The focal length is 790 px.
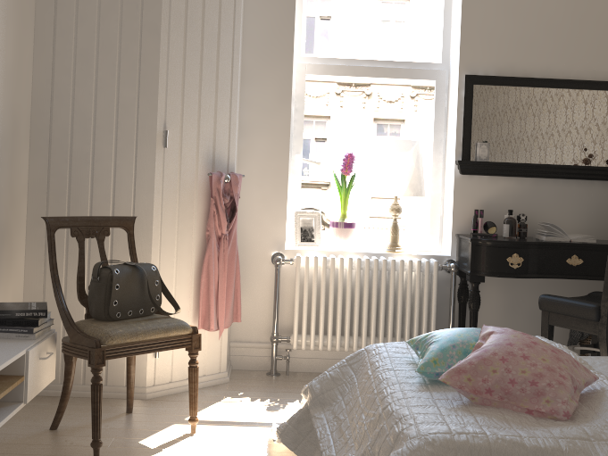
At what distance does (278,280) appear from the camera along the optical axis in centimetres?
440

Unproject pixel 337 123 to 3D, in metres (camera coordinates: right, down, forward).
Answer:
(0.20, -0.63, 4.72)

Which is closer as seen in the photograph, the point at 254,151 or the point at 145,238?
the point at 145,238

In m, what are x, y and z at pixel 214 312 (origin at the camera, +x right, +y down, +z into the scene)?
(-0.45, 0.43, 4.03)

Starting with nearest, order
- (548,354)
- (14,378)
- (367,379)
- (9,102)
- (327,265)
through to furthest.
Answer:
(548,354), (367,379), (14,378), (9,102), (327,265)

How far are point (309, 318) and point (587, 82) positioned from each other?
6.84ft

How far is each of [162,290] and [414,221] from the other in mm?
1849

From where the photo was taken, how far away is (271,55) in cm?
443

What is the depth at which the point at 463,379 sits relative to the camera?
2173mm

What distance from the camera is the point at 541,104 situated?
14.7 ft

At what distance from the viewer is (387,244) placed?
15.6 ft

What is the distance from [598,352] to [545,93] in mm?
1474

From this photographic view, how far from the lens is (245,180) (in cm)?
447

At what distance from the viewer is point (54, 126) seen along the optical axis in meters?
3.78

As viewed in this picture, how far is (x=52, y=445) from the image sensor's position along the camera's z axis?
125 inches

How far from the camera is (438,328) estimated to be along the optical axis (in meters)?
4.56

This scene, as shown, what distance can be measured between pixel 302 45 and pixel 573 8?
1.59m

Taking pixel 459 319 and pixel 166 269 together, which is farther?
pixel 459 319

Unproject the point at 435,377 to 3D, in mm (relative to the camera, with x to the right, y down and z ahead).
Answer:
(392, 446, 2382)

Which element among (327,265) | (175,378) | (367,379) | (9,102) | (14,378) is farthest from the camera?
(327,265)

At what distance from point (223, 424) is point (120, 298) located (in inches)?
29.9

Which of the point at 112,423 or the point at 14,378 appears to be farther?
the point at 112,423

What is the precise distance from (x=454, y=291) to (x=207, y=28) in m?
1.97
